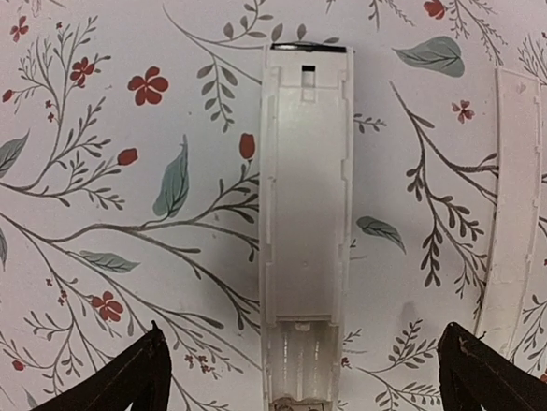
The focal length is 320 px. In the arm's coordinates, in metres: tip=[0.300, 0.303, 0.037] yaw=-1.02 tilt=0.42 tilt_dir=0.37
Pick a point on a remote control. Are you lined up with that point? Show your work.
Remote control: pixel (306, 196)
Spot straight below the gripper: (301, 336)
Gap right in the picture ~ 0.002 m
Gap up in the picture ~ 0.049 m
Picture right, in the arm's axes = (cos(yaw), sin(yaw)) = (cos(-1.02), sin(-1.02)) = (0.523, -0.852)
Picture up, in the arm's axes = (-sin(yaw), cos(yaw)) = (0.852, 0.523)
Move = gap right * picture right + gap up * picture up = 0.002 * (0.523, -0.852) + 0.049 * (0.852, 0.523) = (0.043, 0.024) m
New position = tip + move = (0.300, 0.303) + (0.043, 0.024) = (0.343, 0.327) m
Distance to move = sqrt(0.043**2 + 0.024**2) = 0.049 m
Lined up (within 0.02 m)? 0.049 >= 0.02, so no
